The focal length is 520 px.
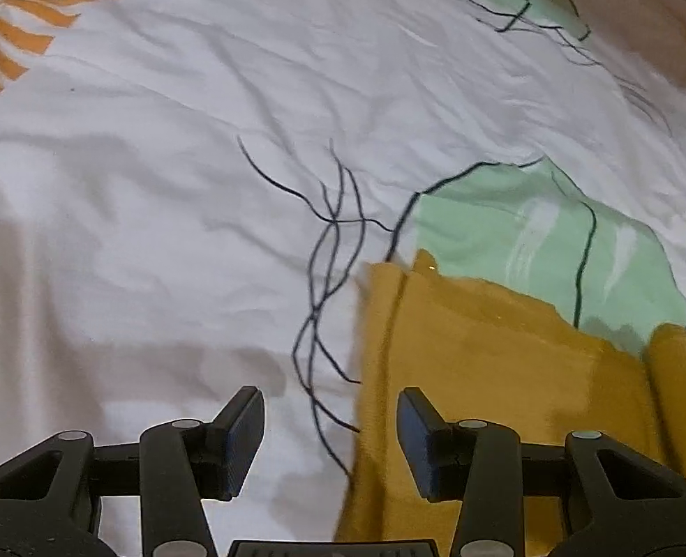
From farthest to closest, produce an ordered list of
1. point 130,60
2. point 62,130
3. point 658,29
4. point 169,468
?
point 658,29
point 130,60
point 62,130
point 169,468

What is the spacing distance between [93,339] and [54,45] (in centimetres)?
21.8

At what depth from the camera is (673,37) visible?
0.696m

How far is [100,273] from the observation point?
0.210 m

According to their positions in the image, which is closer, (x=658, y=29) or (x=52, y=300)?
(x=52, y=300)

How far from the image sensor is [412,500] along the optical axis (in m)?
0.197

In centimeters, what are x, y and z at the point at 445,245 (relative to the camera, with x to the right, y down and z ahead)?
(5.9, -1.9, 29.6)

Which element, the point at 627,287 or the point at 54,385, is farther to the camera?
the point at 627,287

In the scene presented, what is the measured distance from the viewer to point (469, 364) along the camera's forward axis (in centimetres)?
25.1

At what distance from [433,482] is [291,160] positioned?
0.227m

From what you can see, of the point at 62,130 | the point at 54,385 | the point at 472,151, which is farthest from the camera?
the point at 472,151

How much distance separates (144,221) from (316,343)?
100 millimetres

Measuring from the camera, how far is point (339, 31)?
0.385 metres

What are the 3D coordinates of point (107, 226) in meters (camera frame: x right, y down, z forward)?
(-0.109, -0.024, 0.223)

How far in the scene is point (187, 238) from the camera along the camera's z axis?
237mm

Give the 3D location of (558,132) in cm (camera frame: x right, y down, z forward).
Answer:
(18.6, -12.6, 41.0)

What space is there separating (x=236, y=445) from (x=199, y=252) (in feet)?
0.470

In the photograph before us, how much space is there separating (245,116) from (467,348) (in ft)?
0.601

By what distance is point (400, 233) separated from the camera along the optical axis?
0.954ft

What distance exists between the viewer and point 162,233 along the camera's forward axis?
0.233 metres

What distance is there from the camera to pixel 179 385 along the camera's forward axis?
19.7 centimetres

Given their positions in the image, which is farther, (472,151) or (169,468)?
(472,151)

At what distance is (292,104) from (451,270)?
14.5 centimetres
